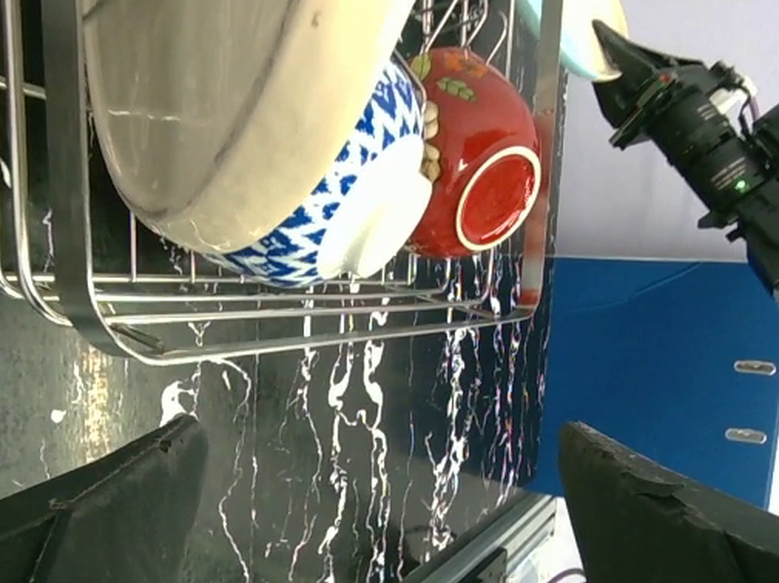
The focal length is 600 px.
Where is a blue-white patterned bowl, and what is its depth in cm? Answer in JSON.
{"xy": [361, 213], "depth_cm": 22.9}
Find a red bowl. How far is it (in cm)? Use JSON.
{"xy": [480, 162], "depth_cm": 29.6}
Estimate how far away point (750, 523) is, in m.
0.08
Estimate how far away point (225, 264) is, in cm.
25.1
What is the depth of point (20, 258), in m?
0.15
